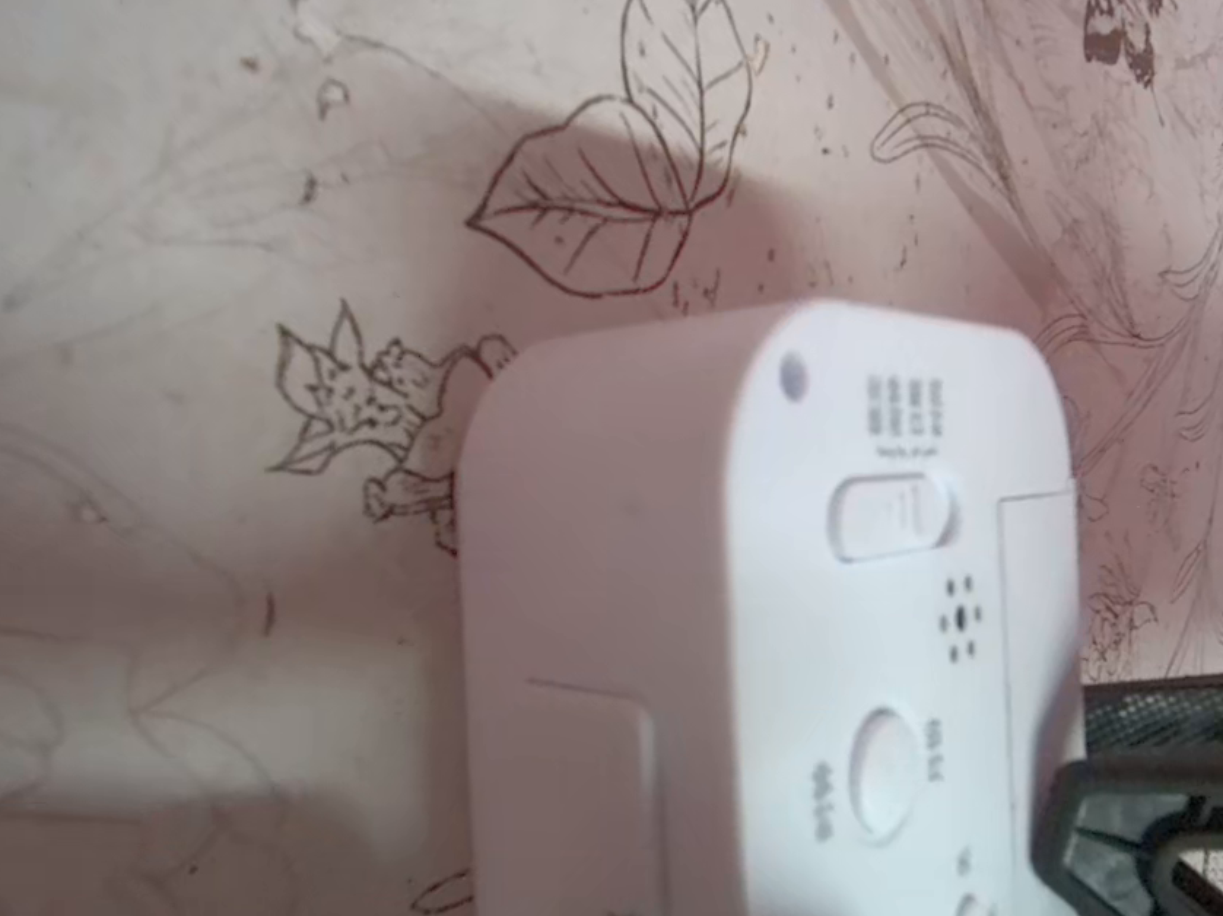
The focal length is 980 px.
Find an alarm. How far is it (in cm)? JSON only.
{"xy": [769, 699], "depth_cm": 8.7}
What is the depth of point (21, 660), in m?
0.086
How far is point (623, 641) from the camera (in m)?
0.092
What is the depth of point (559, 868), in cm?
9.9
